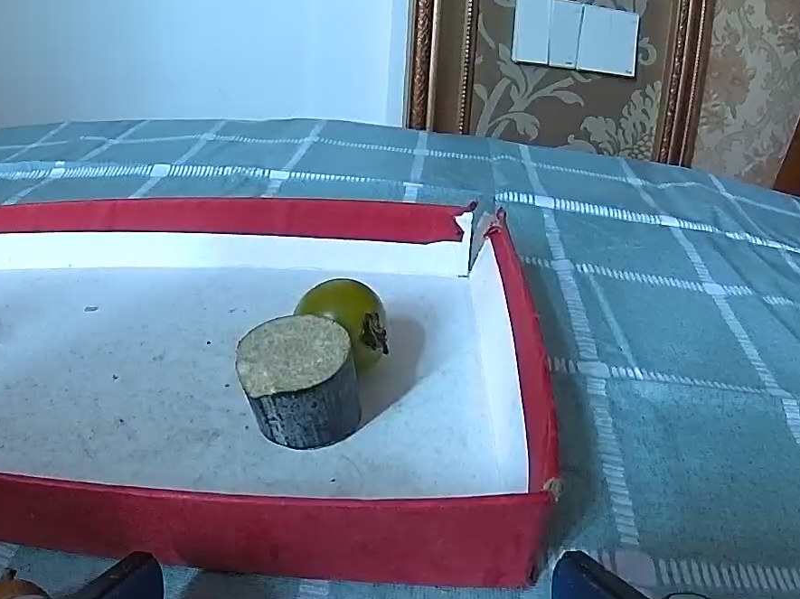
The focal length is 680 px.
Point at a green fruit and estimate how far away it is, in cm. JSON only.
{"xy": [343, 301], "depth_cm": 22.7}
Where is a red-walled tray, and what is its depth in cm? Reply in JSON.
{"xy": [61, 341], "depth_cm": 25.6}
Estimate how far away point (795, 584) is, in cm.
16.8
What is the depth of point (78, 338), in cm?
25.9
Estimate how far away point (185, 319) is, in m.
0.272
